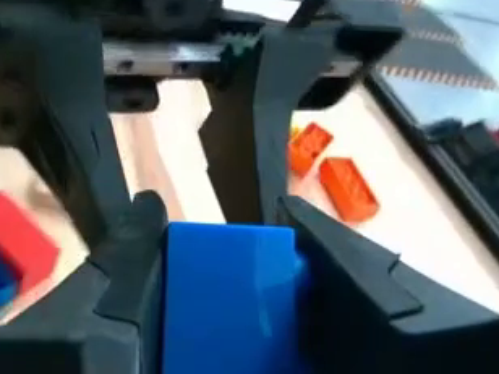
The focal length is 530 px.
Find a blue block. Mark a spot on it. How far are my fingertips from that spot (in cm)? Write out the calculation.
Where the fingertips would meet: at (231, 217), depth ≈ 10.9 cm
Blue block: at (235, 369), depth ≈ 7.5 cm
Ahead = object depth - fingertip depth = 7.5 - 10.9 = -3.4 cm
Right of the fingertips ≈ -0.3 cm
Down from the fingertips ≈ 1.6 cm
Total distance = √(ahead² + right² + down²) = √((-3.4)² + (-0.3)² + 1.6²) = 3.8 cm
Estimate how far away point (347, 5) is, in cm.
18.4
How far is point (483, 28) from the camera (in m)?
4.283
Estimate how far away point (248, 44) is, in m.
0.184
